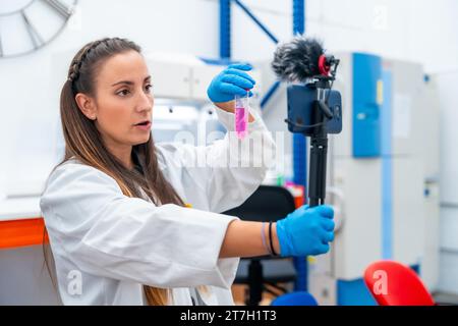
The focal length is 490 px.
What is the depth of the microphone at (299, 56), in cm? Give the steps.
Edge pixels: (272, 59), (336, 59)
Actual size across the line of sight ≈ 11.2 cm
Size in pixels = 336 - 272 = 64 px
Depth = focal length * actual size / size in pixels = 490 * 11.2 / 64 = 85.8 cm
